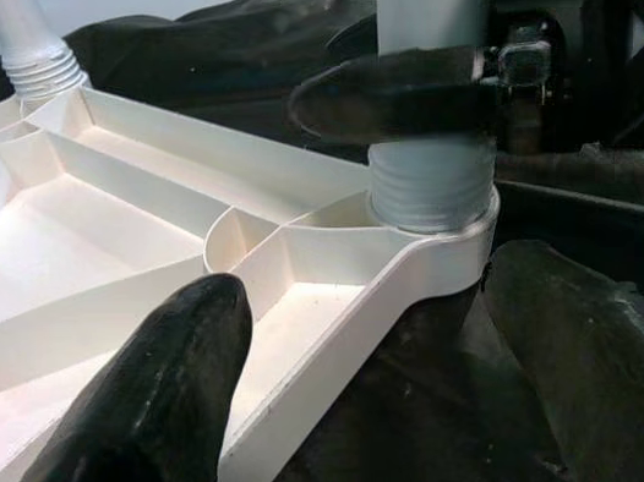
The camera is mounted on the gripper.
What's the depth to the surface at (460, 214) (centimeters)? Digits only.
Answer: 18.8
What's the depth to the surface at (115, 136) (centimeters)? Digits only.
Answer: 36.1
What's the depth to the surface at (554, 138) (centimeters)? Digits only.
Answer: 14.9
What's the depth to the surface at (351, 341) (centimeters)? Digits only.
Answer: 17.4
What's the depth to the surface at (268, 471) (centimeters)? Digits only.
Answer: 15.6
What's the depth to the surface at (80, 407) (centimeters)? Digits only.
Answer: 6.3
